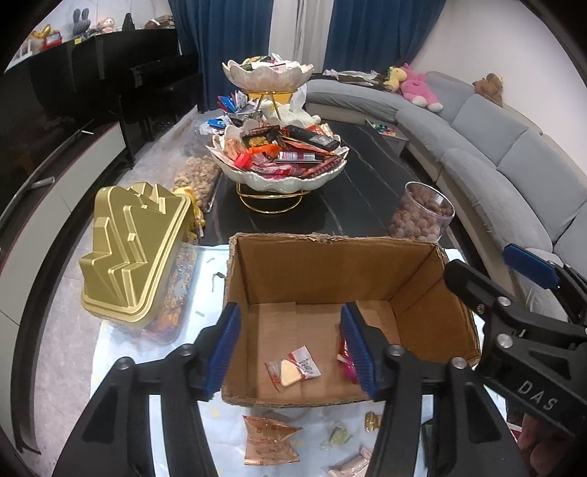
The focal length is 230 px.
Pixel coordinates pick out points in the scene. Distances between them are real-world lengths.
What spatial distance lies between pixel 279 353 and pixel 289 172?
29.9cm

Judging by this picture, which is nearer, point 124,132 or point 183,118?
point 183,118

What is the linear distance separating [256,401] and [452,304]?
0.710ft

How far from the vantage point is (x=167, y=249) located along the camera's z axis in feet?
0.828

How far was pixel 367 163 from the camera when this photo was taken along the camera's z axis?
635 mm

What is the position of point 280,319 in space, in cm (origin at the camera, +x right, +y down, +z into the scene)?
(-1.5, 9.7, 30.2)

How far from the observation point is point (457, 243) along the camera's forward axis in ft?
3.385

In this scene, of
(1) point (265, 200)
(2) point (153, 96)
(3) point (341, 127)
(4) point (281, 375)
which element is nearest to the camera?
(4) point (281, 375)

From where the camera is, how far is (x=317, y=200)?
0.494 m

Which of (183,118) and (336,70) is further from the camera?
(336,70)

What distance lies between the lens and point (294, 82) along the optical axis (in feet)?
1.181

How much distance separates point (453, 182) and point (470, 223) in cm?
25.2

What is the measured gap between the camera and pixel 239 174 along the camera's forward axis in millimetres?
358

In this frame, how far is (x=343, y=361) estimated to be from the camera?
0.269 meters

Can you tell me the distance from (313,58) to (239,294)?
8.346 feet

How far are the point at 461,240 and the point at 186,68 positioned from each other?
2.611 meters

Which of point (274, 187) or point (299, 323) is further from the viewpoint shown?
point (274, 187)

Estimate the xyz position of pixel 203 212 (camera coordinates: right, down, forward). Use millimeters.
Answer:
(-183, -76, 444)

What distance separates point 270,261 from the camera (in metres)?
0.237

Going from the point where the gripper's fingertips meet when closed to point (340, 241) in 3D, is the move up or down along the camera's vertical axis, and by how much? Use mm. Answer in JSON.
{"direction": "up", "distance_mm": 42}

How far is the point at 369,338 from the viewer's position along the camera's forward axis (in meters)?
0.087

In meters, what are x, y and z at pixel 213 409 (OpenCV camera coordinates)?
(-0.099, 0.205, 0.223)

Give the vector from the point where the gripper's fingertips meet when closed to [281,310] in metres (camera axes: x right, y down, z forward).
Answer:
(-0.014, 0.052, 0.179)

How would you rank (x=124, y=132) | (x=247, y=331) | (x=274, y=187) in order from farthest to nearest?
(x=124, y=132) → (x=274, y=187) → (x=247, y=331)

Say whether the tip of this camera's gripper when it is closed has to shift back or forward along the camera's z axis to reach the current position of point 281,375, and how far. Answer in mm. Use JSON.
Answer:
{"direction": "forward", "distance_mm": 114}

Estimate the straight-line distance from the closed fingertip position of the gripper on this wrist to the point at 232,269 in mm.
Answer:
79

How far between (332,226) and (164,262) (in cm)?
31.8
